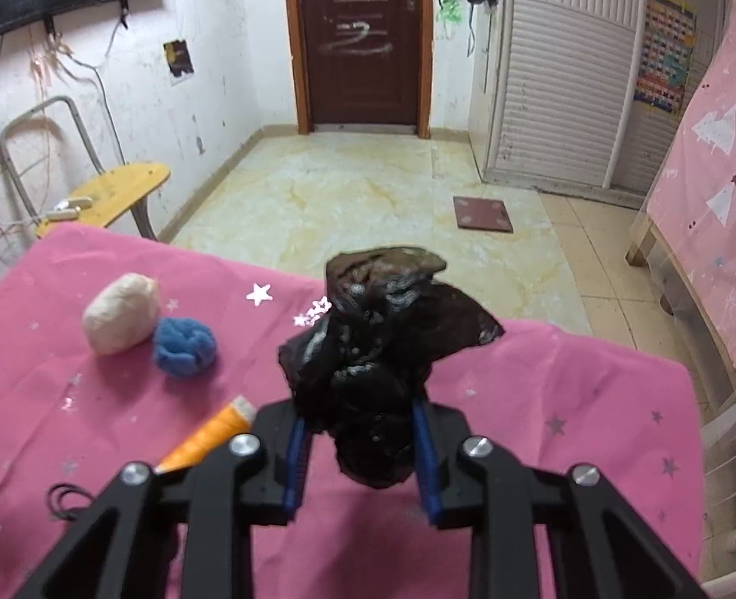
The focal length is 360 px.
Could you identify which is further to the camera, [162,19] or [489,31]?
[489,31]

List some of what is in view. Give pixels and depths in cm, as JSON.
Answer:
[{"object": "blue yarn ball", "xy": [184, 345], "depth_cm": 15.7}, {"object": "crumpled black plastic bag", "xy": [383, 357], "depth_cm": 10.0}]

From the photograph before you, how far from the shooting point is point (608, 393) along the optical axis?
0.517 ft

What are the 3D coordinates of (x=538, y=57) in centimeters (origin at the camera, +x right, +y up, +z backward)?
(80.6, 112.1, -128.9)

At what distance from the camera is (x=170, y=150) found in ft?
4.633

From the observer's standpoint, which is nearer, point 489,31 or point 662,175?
point 662,175

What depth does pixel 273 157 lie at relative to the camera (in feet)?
6.915

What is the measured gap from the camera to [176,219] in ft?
5.120

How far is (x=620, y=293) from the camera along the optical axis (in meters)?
1.249

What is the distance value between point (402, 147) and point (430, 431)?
2.292 m

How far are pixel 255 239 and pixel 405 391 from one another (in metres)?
1.545

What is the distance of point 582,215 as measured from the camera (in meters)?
1.632

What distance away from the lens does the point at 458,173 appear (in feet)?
6.278

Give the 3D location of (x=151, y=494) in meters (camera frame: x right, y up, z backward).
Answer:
(-0.046, -0.043, -0.060)

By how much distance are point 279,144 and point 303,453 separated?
2.488m

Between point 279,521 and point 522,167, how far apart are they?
2.018 metres

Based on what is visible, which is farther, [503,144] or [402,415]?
[503,144]

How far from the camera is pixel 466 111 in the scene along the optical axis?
2.114 metres
